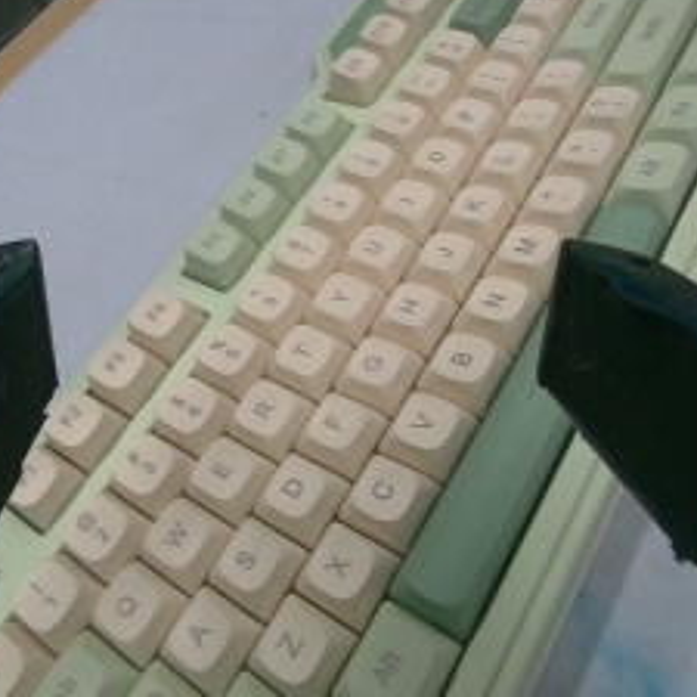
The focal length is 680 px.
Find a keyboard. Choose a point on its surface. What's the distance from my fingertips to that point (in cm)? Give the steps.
Where the fingertips would meet: at (293, 297), depth ~ 10.8 cm
Keyboard: at (305, 509), depth ~ 15.4 cm
Forward = object depth - fingertip depth = 15.4 - 10.8 = 4.6 cm
Right of the fingertips ~ 0.5 cm
Down from the fingertips ~ 4.6 cm
Straight-line distance = sqrt(forward**2 + right**2 + down**2) = sqrt(4.6**2 + 0.5**2 + 4.6**2) = 6.5 cm
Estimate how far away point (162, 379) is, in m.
0.192
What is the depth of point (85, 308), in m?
0.268
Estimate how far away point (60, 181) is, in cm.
33.0
